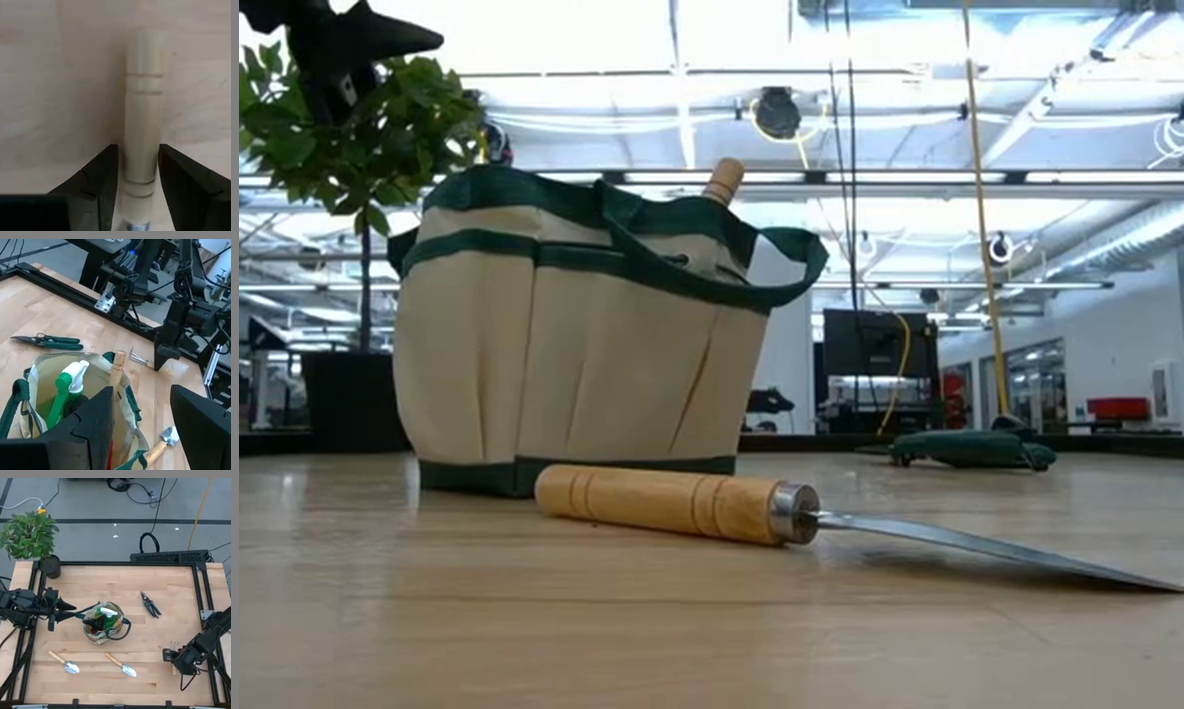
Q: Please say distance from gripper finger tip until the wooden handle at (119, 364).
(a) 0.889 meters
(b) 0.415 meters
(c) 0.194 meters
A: c
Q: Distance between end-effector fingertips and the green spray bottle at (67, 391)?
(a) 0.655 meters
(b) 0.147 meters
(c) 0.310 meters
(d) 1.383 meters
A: b
